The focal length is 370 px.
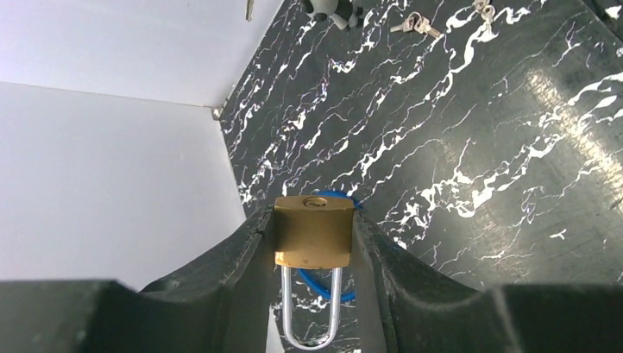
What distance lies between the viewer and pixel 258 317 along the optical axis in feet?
0.353

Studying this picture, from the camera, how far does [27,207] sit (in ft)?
2.182

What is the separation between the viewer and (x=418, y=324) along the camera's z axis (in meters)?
0.052

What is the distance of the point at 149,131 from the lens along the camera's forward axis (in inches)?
34.85

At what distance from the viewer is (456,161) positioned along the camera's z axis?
0.437m

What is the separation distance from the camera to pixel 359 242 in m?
0.116

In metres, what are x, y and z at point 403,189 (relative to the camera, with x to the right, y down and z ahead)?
(0.124, 0.017, 0.501)

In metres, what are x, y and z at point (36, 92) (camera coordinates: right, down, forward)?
(-0.580, -0.177, 0.788)

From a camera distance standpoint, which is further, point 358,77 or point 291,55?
point 291,55

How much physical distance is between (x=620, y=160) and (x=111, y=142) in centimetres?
86.6

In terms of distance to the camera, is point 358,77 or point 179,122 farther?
point 179,122

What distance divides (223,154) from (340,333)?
54.3cm

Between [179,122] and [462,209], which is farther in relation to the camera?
[179,122]

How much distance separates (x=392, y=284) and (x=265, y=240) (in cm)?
5.2

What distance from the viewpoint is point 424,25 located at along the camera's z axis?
0.467 m

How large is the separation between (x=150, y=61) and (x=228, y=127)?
228 millimetres

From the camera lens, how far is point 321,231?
13.7 cm

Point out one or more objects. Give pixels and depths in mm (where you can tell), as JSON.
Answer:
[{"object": "brass padlock", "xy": [311, 231], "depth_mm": 137}, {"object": "key", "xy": [250, 3]}]
